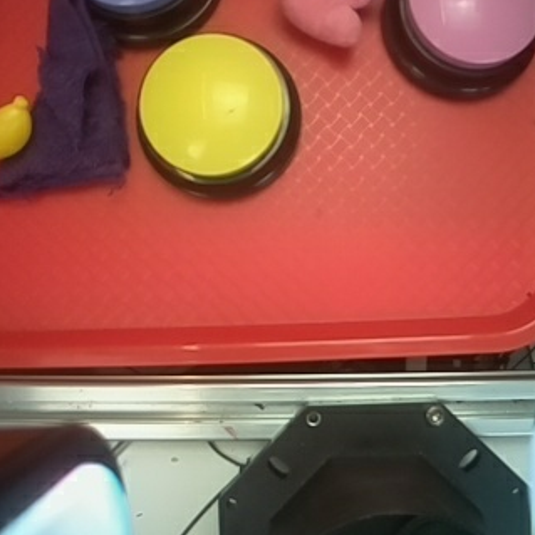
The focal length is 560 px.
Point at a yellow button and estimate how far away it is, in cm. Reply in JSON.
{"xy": [215, 94], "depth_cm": 26.9}
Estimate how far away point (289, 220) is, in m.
0.300
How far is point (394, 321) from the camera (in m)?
0.300
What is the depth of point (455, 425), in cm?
26.1
